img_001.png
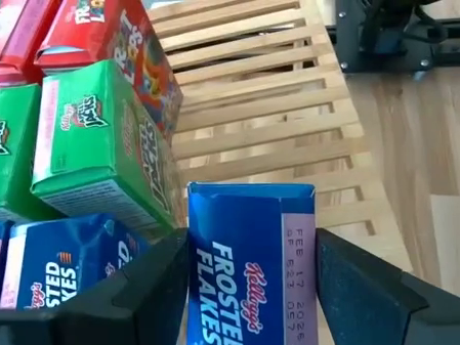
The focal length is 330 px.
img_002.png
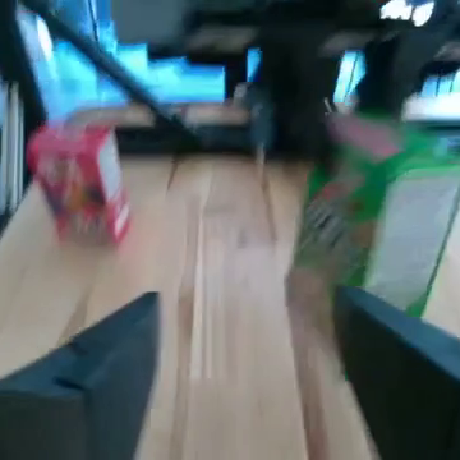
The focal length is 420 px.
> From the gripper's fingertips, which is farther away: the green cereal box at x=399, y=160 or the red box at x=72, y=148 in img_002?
the red box
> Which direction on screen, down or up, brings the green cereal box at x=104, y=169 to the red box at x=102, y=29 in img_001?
up
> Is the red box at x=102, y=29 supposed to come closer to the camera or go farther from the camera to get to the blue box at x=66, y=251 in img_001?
closer
